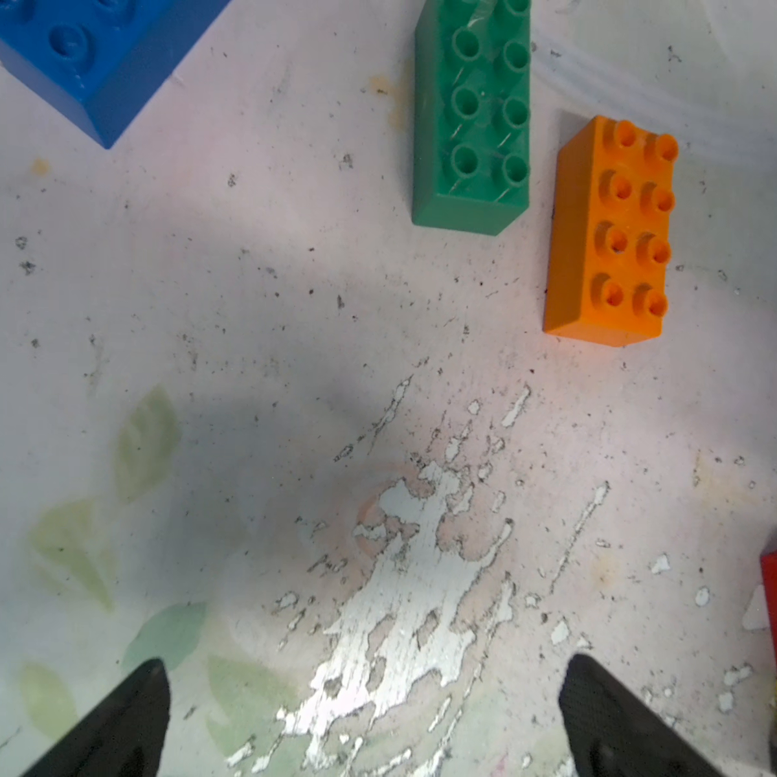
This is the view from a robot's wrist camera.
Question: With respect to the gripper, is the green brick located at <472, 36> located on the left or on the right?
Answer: right

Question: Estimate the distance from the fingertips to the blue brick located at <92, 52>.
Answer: 15.3 centimeters

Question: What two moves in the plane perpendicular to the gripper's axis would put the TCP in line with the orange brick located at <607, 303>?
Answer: 7.5 centimeters right / 5.6 centimeters up

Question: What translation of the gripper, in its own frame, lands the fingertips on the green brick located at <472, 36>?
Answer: 3.1 centimeters right / 12.3 centimeters up / 10.0 centimeters forward

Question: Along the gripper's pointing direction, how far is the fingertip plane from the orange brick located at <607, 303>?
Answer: 7.4 centimeters

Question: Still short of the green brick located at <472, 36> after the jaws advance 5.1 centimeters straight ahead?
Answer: yes

